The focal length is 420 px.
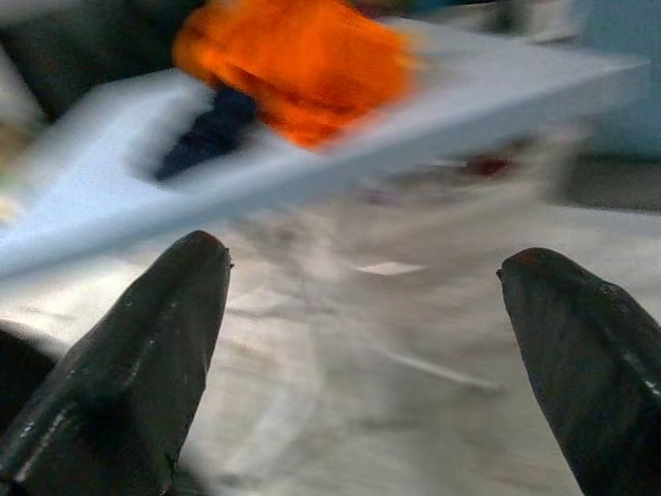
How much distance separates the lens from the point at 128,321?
6.5cm

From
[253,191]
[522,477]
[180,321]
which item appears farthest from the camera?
[522,477]

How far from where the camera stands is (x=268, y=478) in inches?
36.32

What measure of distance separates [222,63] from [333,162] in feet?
0.849

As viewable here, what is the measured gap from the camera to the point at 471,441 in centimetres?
88.5

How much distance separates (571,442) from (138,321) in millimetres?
77

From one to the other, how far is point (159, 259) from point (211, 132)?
0.453 m

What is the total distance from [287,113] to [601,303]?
0.487m

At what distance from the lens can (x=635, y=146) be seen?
0.923 metres

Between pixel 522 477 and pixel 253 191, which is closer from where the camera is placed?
pixel 253 191

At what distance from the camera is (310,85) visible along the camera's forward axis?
0.521 m

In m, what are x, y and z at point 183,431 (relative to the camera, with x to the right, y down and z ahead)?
(-0.027, 0.033, 0.075)

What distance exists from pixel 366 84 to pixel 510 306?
0.456 m

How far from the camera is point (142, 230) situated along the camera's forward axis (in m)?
0.457

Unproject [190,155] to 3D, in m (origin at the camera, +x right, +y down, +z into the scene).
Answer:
(-0.170, -0.111, 0.505)

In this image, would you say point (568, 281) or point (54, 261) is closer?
point (568, 281)

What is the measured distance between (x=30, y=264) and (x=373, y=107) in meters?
0.431

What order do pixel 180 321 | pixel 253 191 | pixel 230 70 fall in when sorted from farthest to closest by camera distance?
pixel 230 70
pixel 253 191
pixel 180 321

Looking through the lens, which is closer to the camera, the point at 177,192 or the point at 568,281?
the point at 568,281

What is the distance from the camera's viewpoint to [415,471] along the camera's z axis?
0.865 meters

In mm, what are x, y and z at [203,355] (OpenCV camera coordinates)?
(-26, 22, 85)

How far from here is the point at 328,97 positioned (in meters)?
0.518

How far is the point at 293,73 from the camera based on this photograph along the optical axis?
20.76 inches
